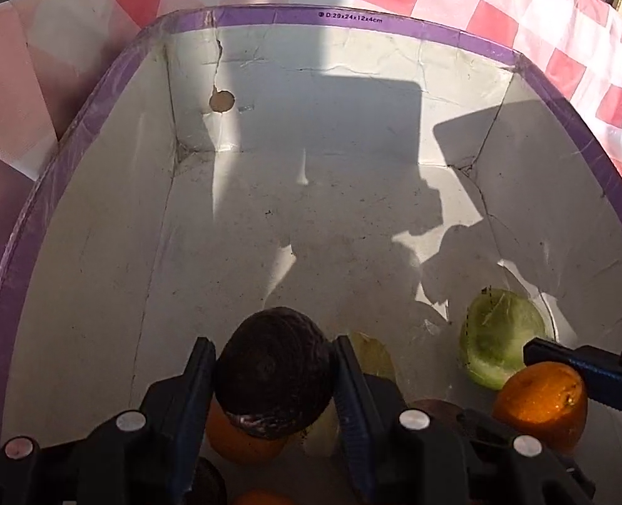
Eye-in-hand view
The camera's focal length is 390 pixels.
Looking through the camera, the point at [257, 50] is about 22.0 cm away.
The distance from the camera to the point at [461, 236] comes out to 26.2 cm.
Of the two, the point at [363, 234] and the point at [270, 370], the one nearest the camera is the point at [270, 370].
